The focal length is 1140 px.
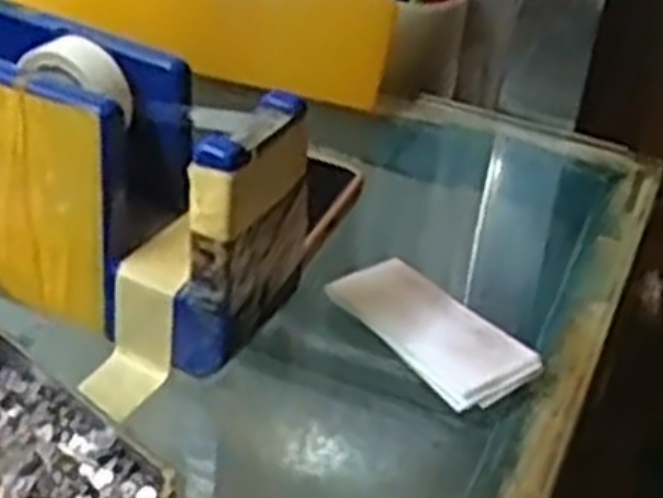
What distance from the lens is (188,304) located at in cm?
33.1

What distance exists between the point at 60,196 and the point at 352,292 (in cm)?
10.0

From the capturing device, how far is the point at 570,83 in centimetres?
72.2

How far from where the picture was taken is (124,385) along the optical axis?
34.3cm

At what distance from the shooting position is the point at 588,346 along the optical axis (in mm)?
385

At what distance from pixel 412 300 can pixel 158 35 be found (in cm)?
23.0

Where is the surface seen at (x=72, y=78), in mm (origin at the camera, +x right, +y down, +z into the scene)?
(-75, -50, 336)

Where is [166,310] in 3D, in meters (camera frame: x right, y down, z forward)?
(-0.049, 0.018, 0.338)

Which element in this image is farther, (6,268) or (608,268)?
(608,268)

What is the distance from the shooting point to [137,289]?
1.112 feet

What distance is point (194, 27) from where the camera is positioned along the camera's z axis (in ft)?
1.755

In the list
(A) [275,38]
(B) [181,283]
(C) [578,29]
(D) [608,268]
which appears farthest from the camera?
(C) [578,29]

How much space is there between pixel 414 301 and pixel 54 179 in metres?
0.122

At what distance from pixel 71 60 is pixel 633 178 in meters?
0.255

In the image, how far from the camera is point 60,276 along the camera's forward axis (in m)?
0.351

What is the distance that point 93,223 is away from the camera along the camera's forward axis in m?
0.335

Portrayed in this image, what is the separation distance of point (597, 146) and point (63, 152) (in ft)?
0.850

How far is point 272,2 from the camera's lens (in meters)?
0.510

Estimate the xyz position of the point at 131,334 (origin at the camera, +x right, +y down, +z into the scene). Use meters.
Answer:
(-0.061, 0.026, 0.349)

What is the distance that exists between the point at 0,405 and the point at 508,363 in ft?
0.503

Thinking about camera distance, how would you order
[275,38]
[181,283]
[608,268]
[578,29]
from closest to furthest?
[181,283] < [608,268] < [275,38] < [578,29]

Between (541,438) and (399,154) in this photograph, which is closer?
(541,438)

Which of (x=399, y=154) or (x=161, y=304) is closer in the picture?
(x=161, y=304)
